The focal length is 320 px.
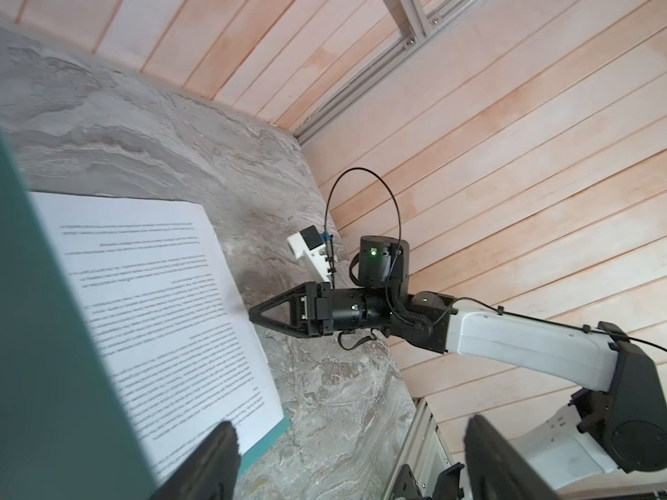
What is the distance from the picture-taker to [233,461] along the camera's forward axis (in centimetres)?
9.1

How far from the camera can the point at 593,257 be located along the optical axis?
2.032 feet

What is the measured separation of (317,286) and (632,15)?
2.443 ft

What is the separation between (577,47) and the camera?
598mm

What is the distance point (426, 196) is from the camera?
761mm

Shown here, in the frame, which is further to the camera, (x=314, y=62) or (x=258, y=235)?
(x=314, y=62)

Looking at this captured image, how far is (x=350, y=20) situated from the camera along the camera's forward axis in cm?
61.7

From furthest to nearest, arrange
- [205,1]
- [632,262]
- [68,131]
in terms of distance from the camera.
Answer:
1. [632,262]
2. [205,1]
3. [68,131]

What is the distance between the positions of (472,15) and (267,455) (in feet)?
2.80

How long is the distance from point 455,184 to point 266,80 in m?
0.47

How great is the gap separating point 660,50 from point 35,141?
0.95 meters

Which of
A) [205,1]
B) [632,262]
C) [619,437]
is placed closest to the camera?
[619,437]

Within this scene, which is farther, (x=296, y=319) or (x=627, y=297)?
(x=627, y=297)

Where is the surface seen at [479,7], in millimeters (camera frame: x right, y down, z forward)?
(315, -486, 663)

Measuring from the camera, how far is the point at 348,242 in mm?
862

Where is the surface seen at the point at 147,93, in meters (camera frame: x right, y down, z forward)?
(-0.269, -0.214, 0.479)

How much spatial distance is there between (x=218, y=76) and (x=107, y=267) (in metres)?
0.40

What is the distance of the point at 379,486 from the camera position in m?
0.52

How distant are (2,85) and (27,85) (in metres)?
0.02

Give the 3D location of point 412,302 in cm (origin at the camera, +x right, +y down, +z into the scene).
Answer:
(10.7, 6.6, 41.6)

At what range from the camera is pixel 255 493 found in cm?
35.4

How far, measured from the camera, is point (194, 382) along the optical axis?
0.35m

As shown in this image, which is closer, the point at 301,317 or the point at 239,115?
the point at 301,317
